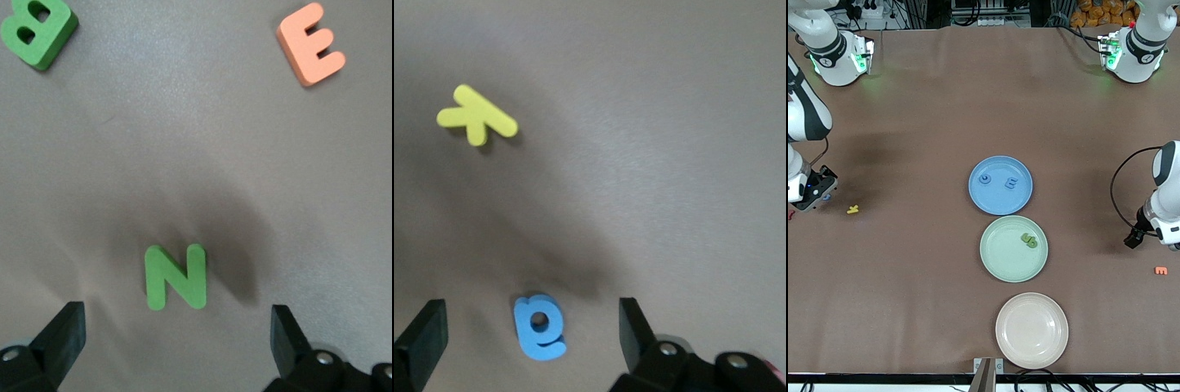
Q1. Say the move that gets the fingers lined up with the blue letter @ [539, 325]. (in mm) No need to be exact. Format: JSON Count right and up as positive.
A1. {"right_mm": 3, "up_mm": -15}

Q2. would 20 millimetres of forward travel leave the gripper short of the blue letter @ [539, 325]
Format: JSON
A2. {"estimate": false}

